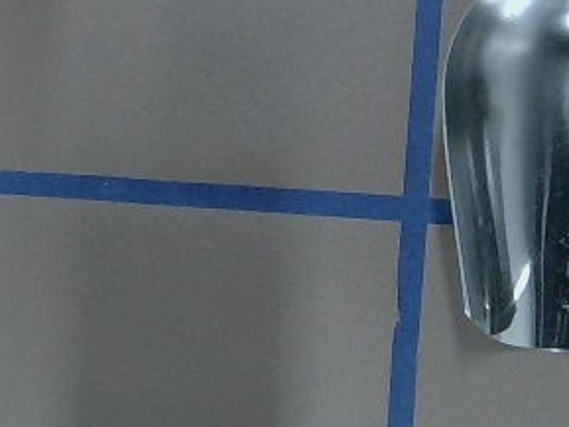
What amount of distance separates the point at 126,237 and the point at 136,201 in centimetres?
1.5

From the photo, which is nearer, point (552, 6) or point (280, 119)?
point (552, 6)

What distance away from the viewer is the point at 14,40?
1.201ft

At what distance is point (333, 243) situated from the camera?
356mm

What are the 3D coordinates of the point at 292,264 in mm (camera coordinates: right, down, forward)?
(3, 20, 357)

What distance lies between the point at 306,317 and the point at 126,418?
0.081m

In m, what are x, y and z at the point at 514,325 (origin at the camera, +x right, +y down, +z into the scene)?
(0.082, 0.040, 0.329)

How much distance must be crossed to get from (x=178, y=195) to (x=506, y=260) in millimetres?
128

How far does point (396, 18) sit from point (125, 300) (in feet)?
0.507

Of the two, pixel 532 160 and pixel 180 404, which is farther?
pixel 180 404

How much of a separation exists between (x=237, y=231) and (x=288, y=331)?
0.044 meters

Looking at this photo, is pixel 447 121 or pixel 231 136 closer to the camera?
pixel 447 121

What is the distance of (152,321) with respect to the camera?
36.1 centimetres

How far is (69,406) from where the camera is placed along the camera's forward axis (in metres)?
0.362

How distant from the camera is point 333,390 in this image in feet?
1.166

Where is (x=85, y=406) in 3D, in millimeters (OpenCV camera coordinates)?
(-79, 77, 362)

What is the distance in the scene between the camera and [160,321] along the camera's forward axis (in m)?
0.360

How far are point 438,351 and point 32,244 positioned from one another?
0.543ft

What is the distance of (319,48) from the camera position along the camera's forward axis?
0.358 metres

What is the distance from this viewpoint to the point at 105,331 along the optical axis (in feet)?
1.187

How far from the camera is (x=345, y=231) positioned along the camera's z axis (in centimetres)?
35.6
